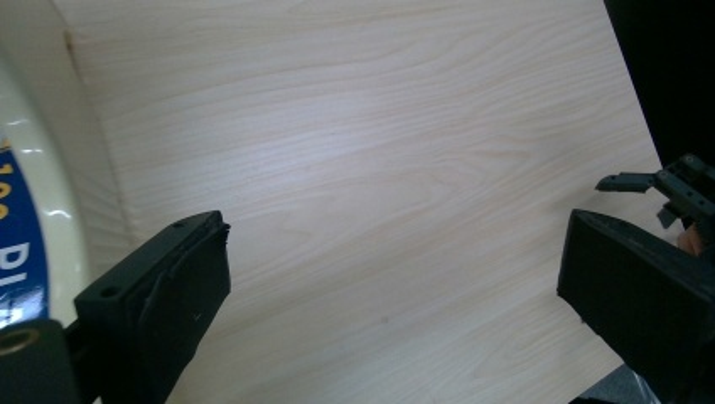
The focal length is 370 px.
<question>Check whether point (312,329) lies at a greater depth than the bin wall at (34,177).</question>
<answer>yes</answer>
<question>Report the depth value at point (338,293). Answer in cm.</question>
<answer>29.4 cm</answer>
<question>Along the viewing direction, how far away is point (525,100) (cm)?</question>
<answer>38.2 cm</answer>
<question>From the viewpoint of this shot, is point (393,349) under 16 cm away?</question>
<answer>no</answer>
